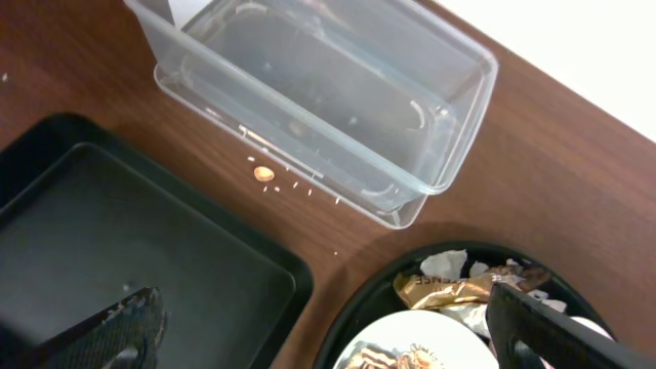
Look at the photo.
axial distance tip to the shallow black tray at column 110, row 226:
178 millimeters
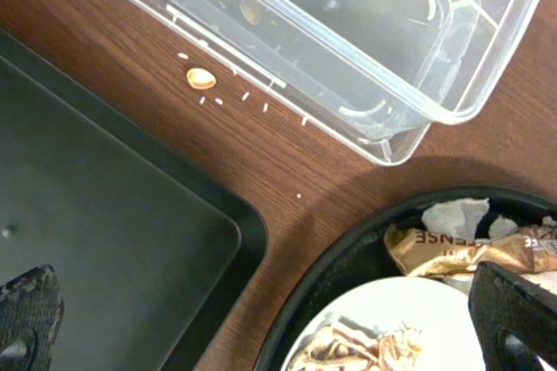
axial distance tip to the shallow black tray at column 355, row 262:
160 millimeters
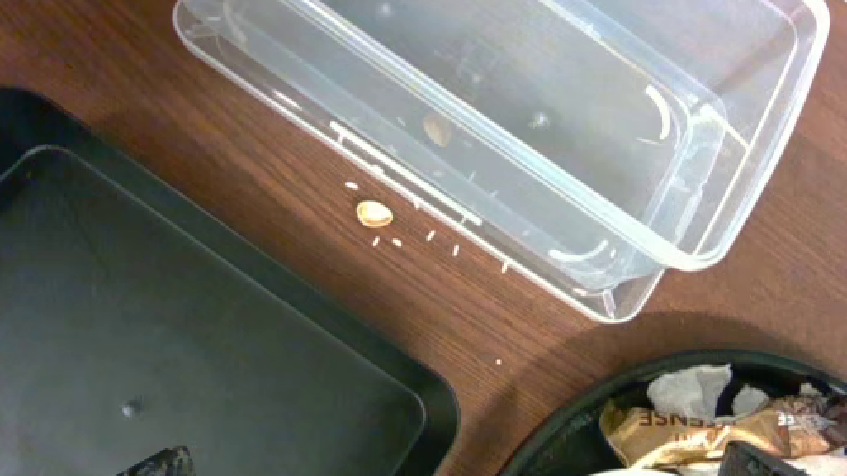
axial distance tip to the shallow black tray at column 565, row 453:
156 millimeters
